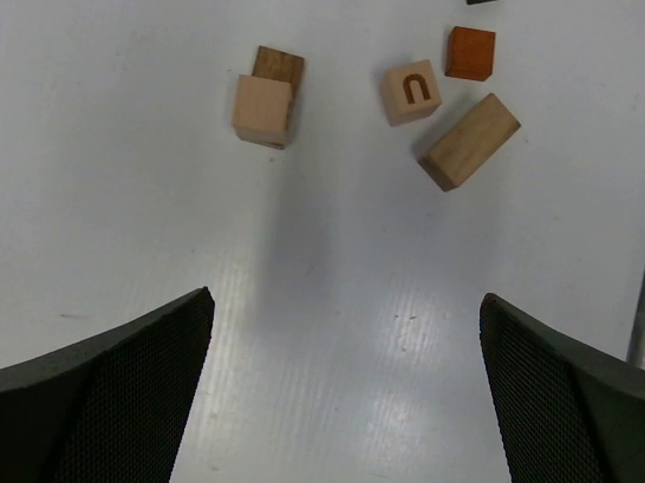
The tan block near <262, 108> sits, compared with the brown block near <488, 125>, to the left in the photo.
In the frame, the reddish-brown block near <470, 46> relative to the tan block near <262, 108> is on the right.
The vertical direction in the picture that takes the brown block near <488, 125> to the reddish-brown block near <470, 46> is up.
